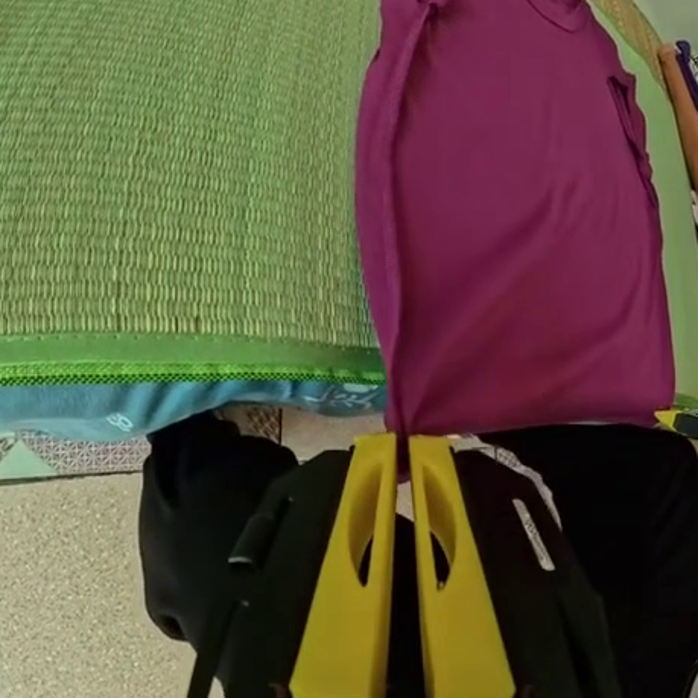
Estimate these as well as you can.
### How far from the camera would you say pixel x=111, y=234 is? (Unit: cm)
26.3 centimeters

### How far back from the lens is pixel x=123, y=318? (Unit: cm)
25.9 centimeters

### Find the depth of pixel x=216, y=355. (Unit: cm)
28.4 centimeters

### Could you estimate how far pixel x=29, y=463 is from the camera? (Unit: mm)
788 millimeters

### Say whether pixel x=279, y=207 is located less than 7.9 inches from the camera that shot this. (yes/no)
No

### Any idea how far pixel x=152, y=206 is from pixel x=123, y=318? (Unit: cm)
8.1 centimeters

